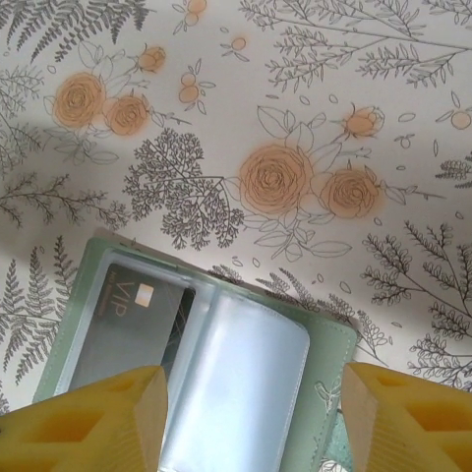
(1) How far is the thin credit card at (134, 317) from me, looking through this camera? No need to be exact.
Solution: 21 centimetres
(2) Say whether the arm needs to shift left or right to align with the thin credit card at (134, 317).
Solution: left
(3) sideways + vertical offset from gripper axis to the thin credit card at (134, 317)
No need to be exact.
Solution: 6 centimetres to the left, 6 centimetres down
